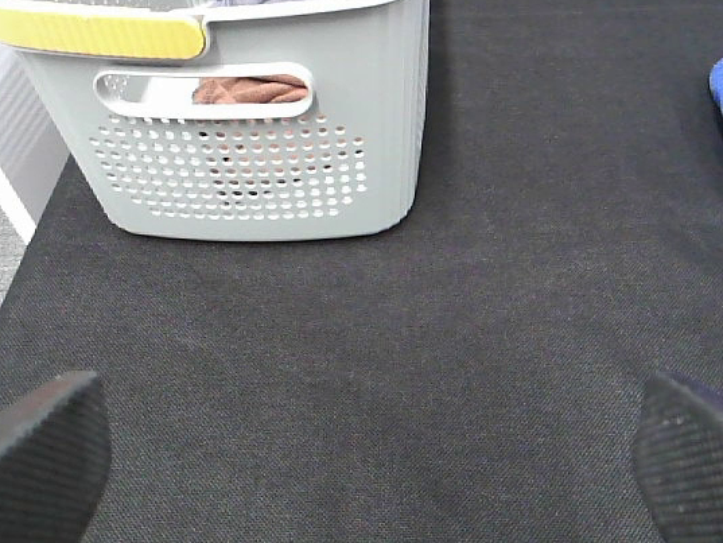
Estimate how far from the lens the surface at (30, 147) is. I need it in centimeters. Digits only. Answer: 99.1
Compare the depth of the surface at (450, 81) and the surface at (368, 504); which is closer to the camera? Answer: surface at (368, 504)
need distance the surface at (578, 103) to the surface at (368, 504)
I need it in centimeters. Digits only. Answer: 37.7
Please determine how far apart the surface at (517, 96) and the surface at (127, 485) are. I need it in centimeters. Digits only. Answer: 42.4
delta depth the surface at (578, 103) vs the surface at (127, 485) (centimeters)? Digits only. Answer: 17.5
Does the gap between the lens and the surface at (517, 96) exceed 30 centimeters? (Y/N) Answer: Y.
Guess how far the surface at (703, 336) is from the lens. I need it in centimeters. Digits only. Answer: 41.3
